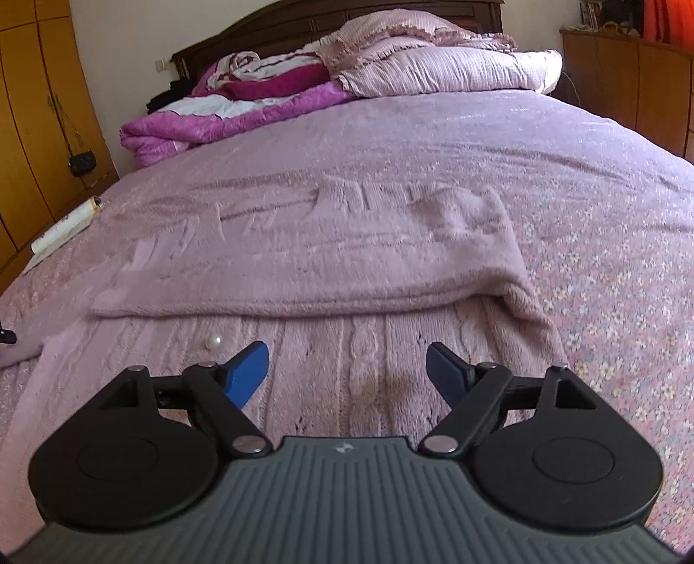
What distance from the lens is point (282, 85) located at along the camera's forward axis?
1.275m

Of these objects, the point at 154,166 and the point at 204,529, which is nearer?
the point at 204,529

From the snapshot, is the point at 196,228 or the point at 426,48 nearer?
the point at 196,228

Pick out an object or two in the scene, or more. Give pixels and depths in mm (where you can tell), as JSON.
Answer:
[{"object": "pillow", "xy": [442, 70], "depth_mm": 925}, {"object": "pale pink knitted sweater", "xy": [329, 242], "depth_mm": 275}, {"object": "dresser", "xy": [628, 73]}, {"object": "white pearl button", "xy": [215, 342], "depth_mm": 207}, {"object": "flowered pink bedspread", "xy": [607, 277], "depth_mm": 194}]

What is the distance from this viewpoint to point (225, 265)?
10.86 inches

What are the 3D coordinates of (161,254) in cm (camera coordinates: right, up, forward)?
(-22.1, 2.2, 34.4)

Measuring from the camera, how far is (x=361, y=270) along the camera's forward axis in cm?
22.9

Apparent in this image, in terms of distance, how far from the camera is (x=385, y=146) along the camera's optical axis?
1.726 feet

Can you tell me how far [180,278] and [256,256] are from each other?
0.262 ft

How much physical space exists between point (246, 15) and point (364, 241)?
2.103 metres

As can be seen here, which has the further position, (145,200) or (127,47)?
(127,47)

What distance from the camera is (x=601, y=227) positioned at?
243 mm

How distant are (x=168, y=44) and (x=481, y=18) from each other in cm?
205.2

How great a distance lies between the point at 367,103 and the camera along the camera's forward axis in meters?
0.930

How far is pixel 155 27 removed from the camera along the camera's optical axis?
145.5 centimetres

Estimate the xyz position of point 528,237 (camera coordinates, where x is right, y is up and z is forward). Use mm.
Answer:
(161, 31, 251)

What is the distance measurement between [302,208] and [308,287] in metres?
0.155

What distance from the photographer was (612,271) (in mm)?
197
